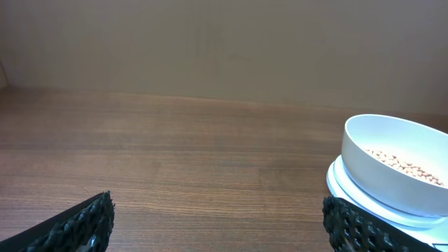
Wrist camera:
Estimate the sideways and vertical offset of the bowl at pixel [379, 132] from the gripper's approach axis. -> Shift 25.2 centimeters right and 9.8 centimeters down.
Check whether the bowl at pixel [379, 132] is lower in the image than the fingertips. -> No.
